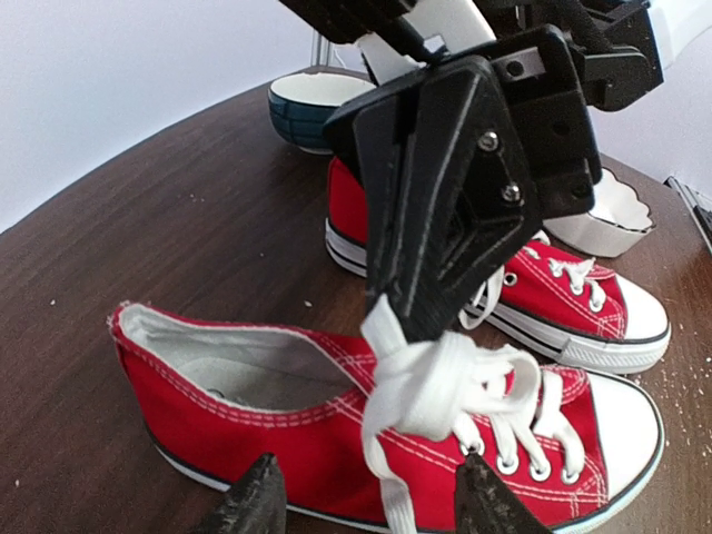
Query: If you measured from the camera, how much farther would the spot at pixel (87, 186) be than the spot at pixel (201, 384)? Answer in inches.
Result: ~5.2 inches
Query: If you measured from the camera, how much farther would the spot at pixel (97, 264) be than the spot at pixel (452, 367)? Answer in inches.
Result: ~5.7 inches
Query: If you measured from the camera, how much farther would the spot at pixel (325, 316) be than the spot at pixel (378, 136)? Answer in inches.
Result: ~4.2 inches
Query: What's the distance from my viewpoint to the spot at pixel (604, 408)? Answer in inches.
Result: ~5.6 inches
